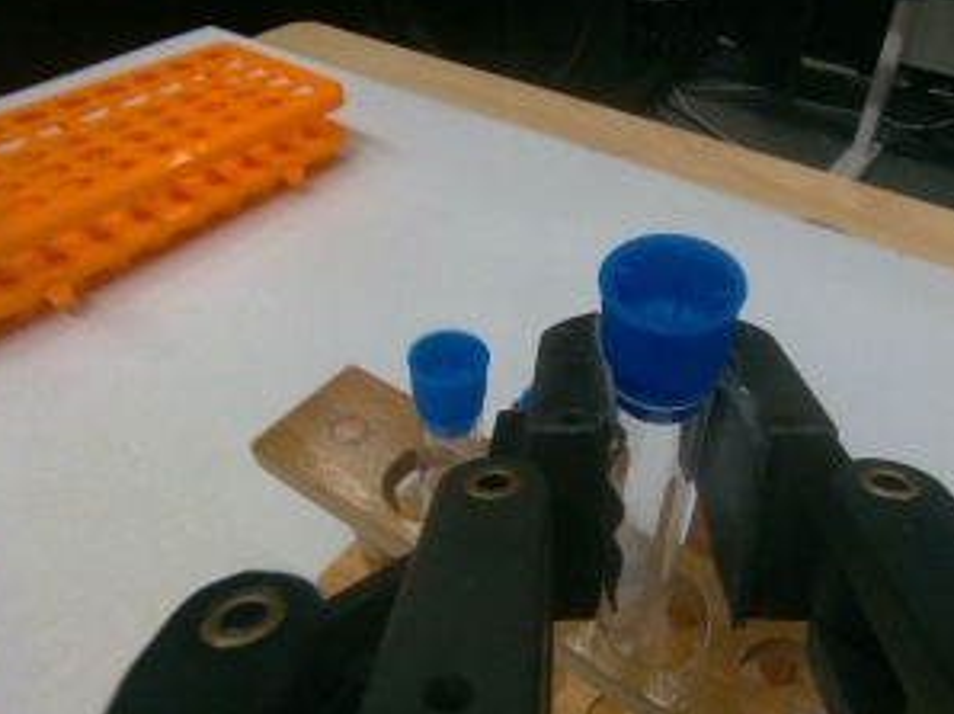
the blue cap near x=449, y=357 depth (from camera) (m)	0.142
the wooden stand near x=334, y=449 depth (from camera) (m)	0.172
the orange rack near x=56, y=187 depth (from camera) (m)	0.328
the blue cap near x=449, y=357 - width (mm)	14
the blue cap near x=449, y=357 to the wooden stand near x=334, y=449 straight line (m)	0.051
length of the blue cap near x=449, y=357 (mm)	21
